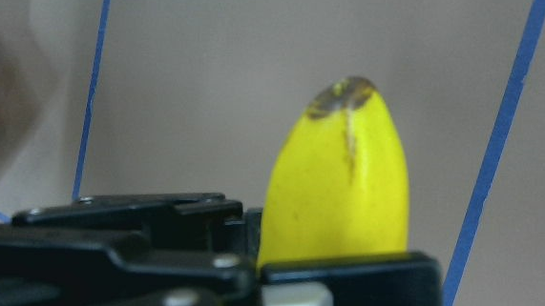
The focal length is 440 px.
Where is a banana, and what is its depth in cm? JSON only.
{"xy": [337, 193], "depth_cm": 10.7}
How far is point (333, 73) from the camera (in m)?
0.352
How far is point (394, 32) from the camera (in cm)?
32.9
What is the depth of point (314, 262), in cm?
8.9
